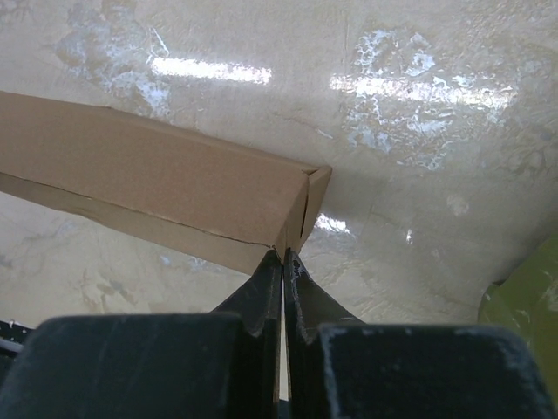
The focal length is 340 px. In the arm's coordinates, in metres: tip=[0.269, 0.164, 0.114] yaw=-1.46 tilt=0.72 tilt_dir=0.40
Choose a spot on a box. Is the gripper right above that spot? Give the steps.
Box: at (157, 175)
Where the gripper would land: (319, 213)
Offset right in the image ~ -0.047 m
Offset up in the image ~ 0.035 m
Image right, in the arm's axes = (cos(yaw), sin(yaw)) = (cos(-1.46), sin(-1.46)) = (0.111, -0.994)
Image up, in the arm's axes = (-sin(yaw), cos(yaw)) = (0.994, 0.111)
Move = offset right * image right + offset up * image up = -0.047 * (0.111, -0.994) + 0.035 * (0.994, 0.111) = (0.030, 0.051) m
New position = tip + move = (0.269, 0.164) + (0.030, 0.051) = (0.299, 0.215) m
Distance to move = sqrt(0.030**2 + 0.051**2) = 0.059 m
Lined up (within 0.02 m)? 0.059 >= 0.02, so no
